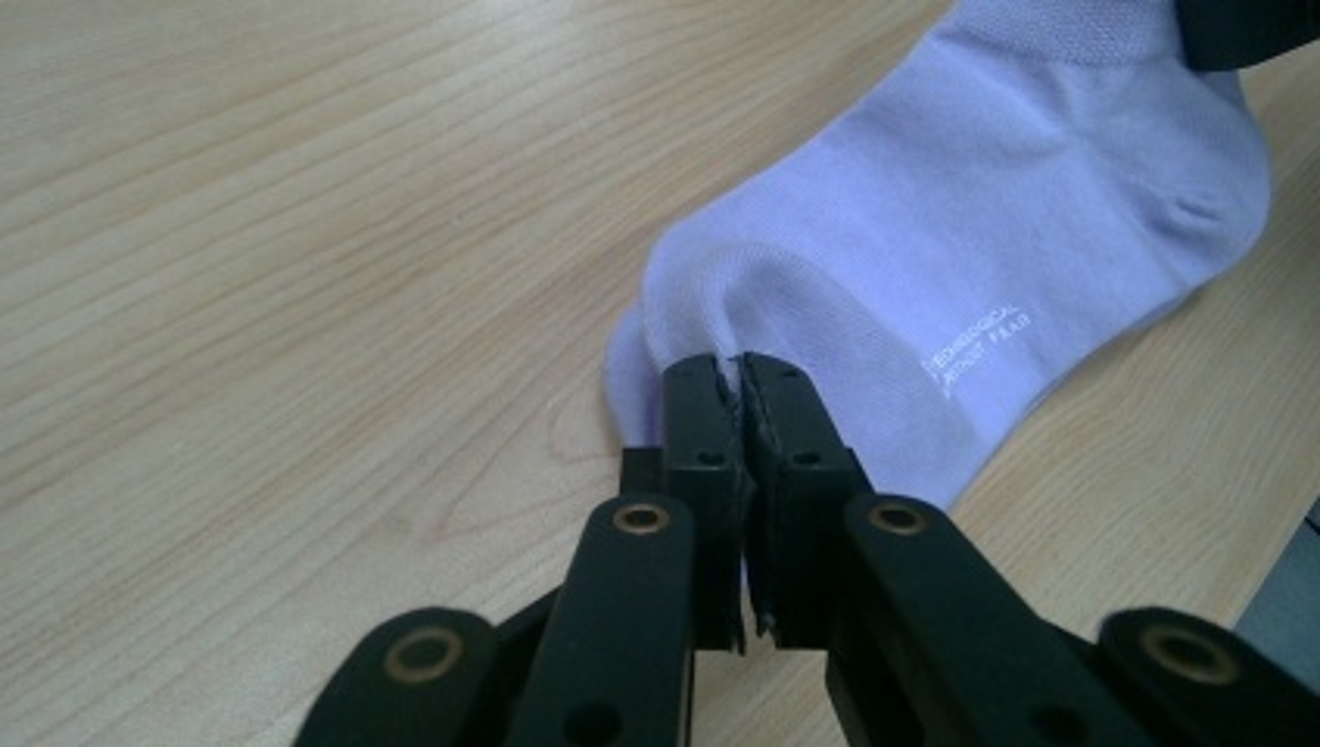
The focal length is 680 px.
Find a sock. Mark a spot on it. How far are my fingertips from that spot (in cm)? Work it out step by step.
Where the fingertips would meet: at (721, 412), depth ≈ 11.2 cm
Sock: at (1028, 194), depth ≈ 15.8 cm
Forward = object depth - fingertip depth = 15.8 - 11.2 = 4.6 cm
Right of the fingertips ≈ 7.7 cm
Down from the fingertips ≈ -4.9 cm
Straight-line distance = sqrt(forward^2 + right^2 + down^2) = sqrt(4.6^2 + 7.7^2 + (-4.9)^2) = 10.2 cm
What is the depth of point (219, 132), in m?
0.174
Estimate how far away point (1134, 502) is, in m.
0.161
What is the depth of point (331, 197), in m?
0.169
